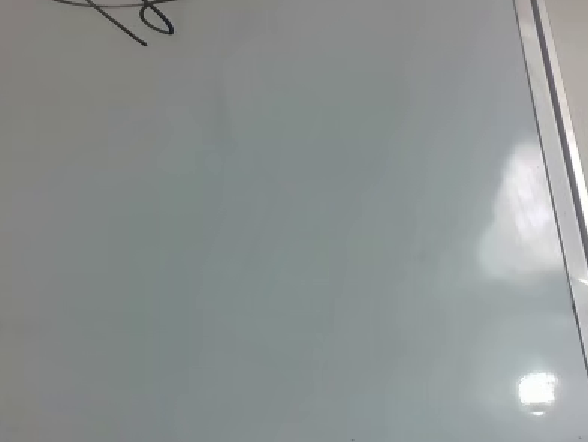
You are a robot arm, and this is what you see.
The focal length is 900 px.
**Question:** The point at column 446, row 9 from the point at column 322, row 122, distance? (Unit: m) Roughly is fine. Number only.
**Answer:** 0.12

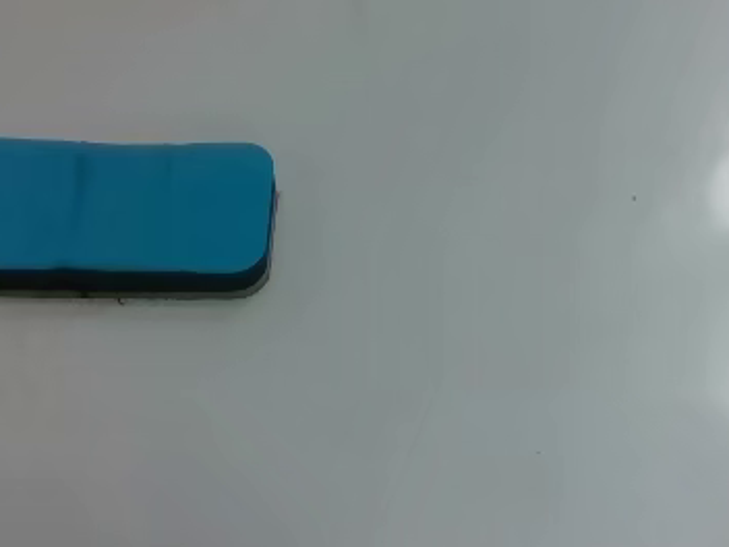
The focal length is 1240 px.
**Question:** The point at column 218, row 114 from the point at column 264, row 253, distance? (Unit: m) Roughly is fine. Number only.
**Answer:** 0.07

